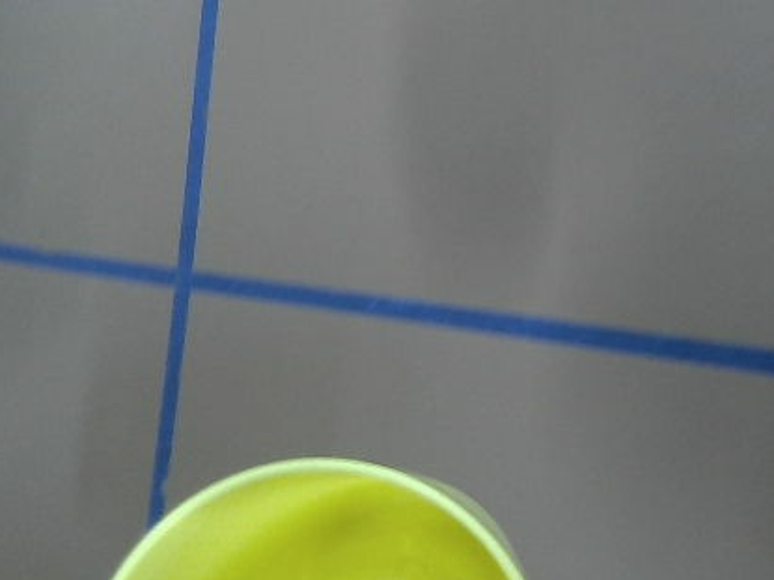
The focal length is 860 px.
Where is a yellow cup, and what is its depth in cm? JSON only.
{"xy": [306, 549], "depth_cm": 20.8}
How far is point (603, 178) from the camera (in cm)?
38.4
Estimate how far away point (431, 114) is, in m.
0.41
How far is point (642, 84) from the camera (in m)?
0.38
